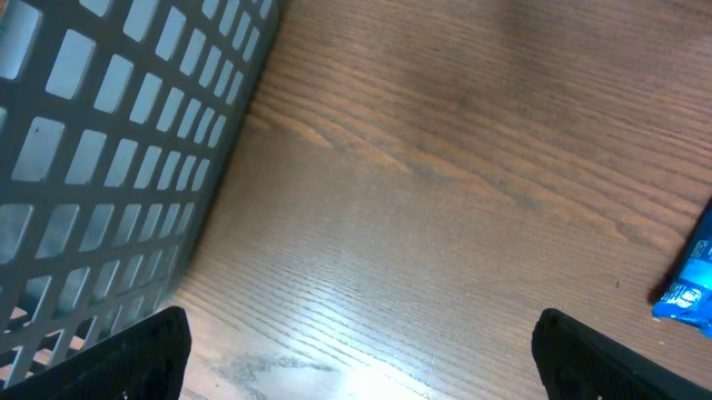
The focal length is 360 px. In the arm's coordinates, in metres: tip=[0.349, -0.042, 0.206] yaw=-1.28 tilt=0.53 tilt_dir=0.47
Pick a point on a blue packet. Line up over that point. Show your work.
Blue packet: pixel (683, 305)
Spot straight below the gripper: (382, 256)
Gap right in the image ≈ 0.225 m
Gap up in the image ≈ -0.031 m
Image right, in the arm's axes = (cos(yaw), sin(yaw)) = (cos(-1.28), sin(-1.28)) = (0.287, -0.958)
Image up, in the arm's axes = (-sin(yaw), cos(yaw)) = (0.958, 0.287)
Move = gap right × image right + gap up × image up = 0.225 × (0.287, -0.958) + (-0.031) × (0.958, 0.287) = (0.035, -0.224) m
Target = tip + move = (0.349, -0.042) + (0.035, -0.224) = (0.384, -0.266) m
Length of the move = √(0.035² + (-0.224)²) = 0.227 m
Lined up already (within 0.02 m)? 0.227 ≥ 0.02, so no
